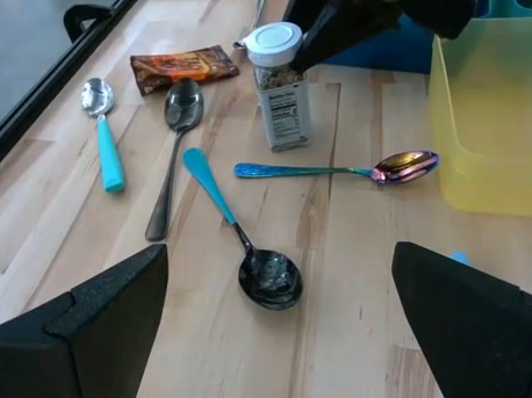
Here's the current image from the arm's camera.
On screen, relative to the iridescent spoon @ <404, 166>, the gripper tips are lower.
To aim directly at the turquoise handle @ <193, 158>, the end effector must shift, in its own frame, down.
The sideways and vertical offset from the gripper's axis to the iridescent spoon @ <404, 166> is 12.1 centimetres to the right and 3.2 centimetres down.
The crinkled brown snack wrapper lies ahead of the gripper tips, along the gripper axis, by 39.9 centimetres.
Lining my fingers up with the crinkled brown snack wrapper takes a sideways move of 6.6 centimetres to the left.
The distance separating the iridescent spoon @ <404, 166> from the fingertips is 24.3 centimetres.
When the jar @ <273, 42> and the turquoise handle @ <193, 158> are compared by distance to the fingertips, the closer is the jar.
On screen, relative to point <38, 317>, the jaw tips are higher.
